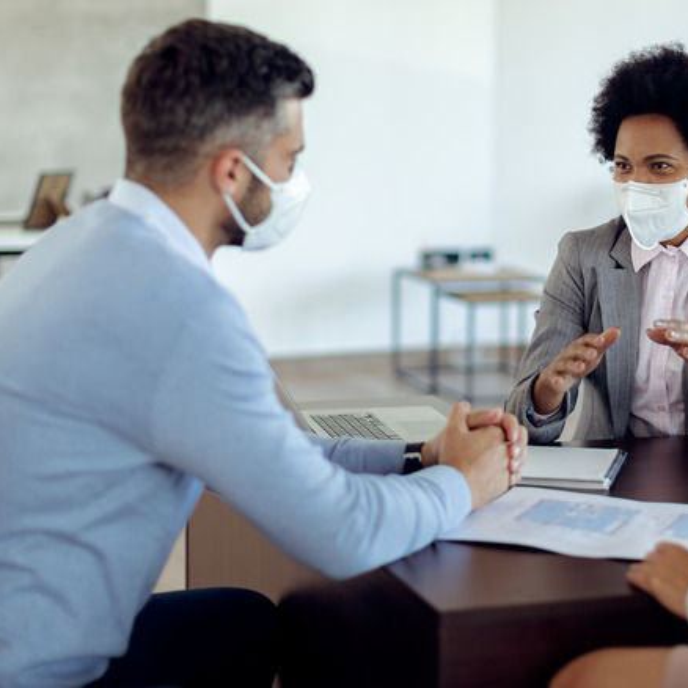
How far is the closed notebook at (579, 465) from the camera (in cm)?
174.9
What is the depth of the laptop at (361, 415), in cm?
211.1
